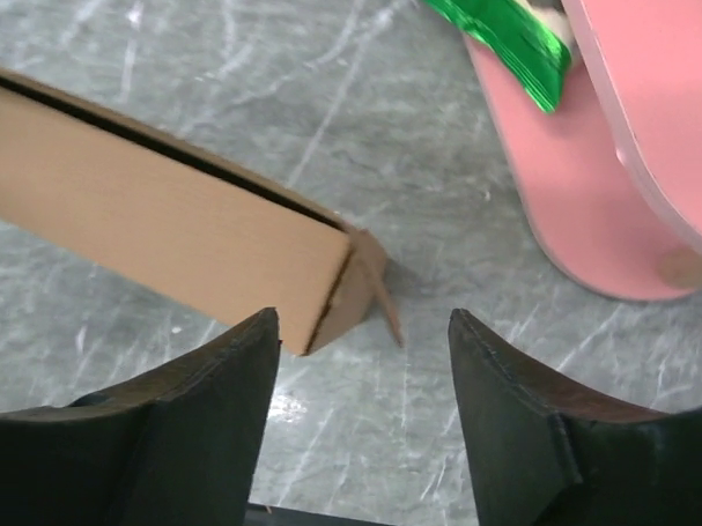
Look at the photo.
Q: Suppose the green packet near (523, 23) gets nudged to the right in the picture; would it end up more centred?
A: no
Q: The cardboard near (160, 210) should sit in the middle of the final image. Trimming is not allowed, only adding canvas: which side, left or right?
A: left
